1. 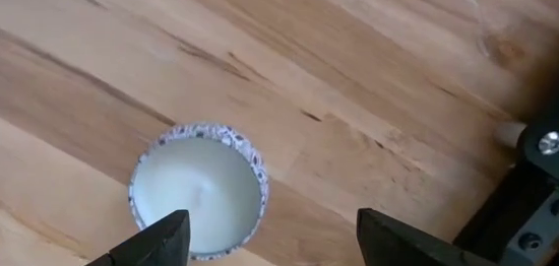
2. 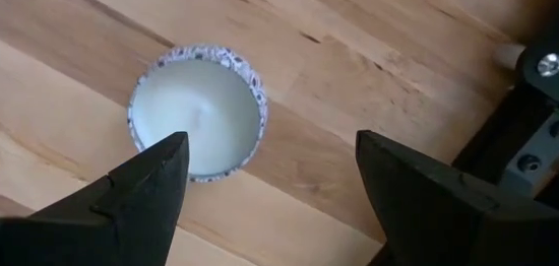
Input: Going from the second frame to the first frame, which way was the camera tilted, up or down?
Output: up
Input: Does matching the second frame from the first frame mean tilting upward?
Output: no
